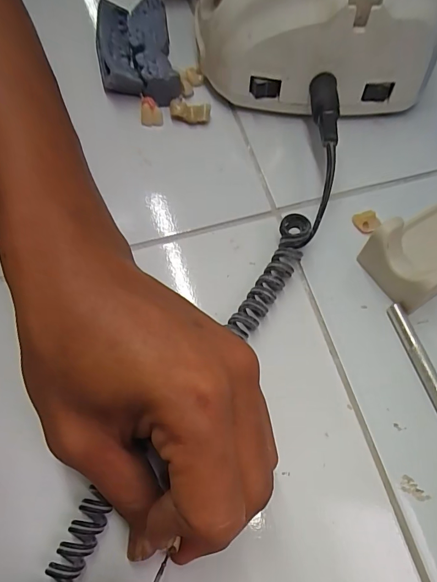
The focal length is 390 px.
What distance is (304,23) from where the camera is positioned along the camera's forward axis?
246 mm

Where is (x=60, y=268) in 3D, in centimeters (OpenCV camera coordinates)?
(-6.1, -0.6, 15.9)

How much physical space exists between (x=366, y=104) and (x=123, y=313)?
0.23m

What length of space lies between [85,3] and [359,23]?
0.24 meters

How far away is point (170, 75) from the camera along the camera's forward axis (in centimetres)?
28.0

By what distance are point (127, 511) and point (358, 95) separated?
27.5 centimetres

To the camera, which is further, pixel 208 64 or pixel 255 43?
pixel 208 64

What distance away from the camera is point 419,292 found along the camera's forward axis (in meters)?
0.21

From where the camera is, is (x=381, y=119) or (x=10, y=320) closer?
(x=10, y=320)

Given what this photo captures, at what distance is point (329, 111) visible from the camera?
252mm

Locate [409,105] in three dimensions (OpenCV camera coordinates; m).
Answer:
(0.126, -0.116, 0.285)

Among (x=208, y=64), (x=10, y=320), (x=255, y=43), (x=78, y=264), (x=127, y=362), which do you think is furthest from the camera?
(x=208, y=64)

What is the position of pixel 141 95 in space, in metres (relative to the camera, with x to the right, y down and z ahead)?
(-0.049, -0.118, 0.287)

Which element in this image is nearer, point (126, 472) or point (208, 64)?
point (126, 472)

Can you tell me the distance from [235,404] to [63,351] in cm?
6.4

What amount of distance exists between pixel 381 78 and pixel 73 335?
0.24 meters

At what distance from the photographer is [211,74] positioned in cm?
28.7

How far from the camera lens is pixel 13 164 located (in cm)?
18.5

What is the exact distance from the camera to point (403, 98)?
0.28m

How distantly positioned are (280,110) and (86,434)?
0.24 m

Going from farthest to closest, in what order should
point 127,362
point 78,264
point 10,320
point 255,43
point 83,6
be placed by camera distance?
1. point 83,6
2. point 255,43
3. point 10,320
4. point 78,264
5. point 127,362

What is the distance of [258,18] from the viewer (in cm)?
24.9

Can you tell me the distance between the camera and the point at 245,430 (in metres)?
0.14
